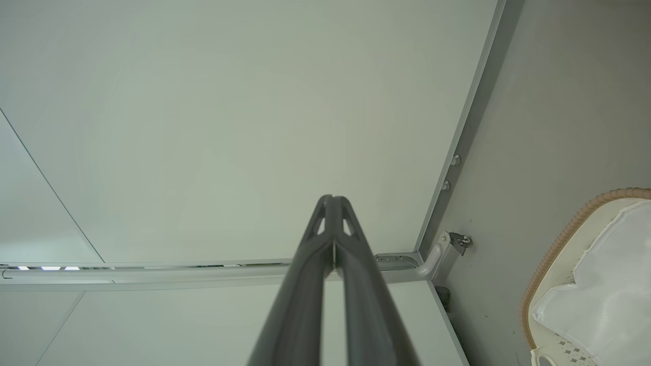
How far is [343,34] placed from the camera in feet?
1.844

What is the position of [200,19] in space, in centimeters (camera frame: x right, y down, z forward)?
(-25.5, -32.4, 48.9)

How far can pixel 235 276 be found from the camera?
846mm

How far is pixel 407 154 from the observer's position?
0.749 metres

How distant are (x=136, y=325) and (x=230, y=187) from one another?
1.587ft

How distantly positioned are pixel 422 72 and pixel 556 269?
49.4 centimetres

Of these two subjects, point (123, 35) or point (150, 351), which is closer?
point (123, 35)

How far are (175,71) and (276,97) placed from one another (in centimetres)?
22.5

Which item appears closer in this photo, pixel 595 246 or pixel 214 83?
pixel 595 246

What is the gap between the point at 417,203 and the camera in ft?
2.811

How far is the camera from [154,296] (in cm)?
76.3

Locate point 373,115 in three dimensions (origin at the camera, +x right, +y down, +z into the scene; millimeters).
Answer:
(129, -175, 672)

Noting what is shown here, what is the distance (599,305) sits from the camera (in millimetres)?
332

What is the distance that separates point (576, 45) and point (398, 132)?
392 mm

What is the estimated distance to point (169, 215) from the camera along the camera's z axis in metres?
0.741

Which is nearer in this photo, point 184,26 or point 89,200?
point 184,26

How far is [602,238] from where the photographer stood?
31.6cm
